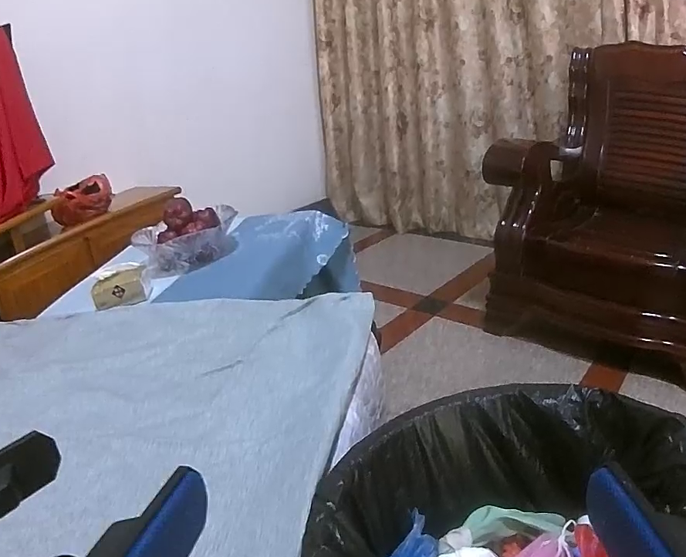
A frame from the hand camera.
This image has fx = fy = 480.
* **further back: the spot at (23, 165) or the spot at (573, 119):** the spot at (573, 119)
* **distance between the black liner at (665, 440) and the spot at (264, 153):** 8 feet
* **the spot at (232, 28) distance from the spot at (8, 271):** 5 feet
